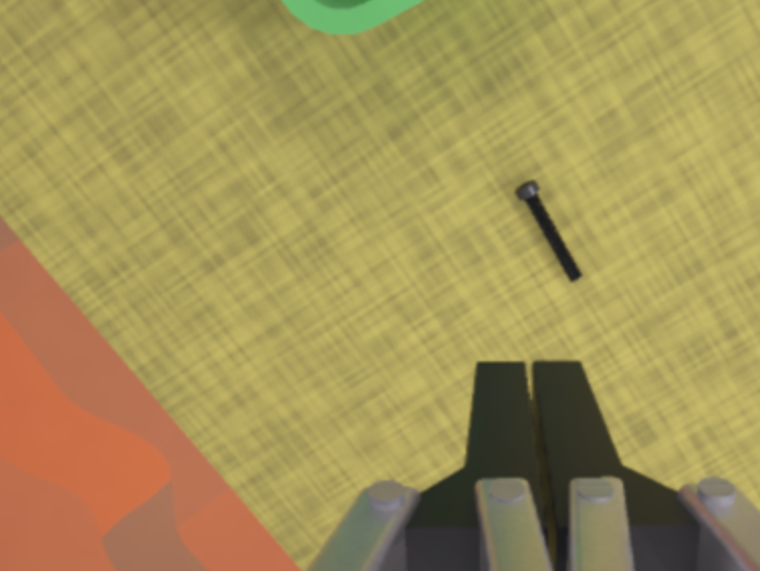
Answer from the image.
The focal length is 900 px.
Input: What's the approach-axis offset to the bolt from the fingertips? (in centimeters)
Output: Estimated 19 centimetres.
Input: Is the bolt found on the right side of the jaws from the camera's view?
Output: Yep
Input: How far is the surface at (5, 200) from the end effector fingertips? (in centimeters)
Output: Roughly 27 centimetres.
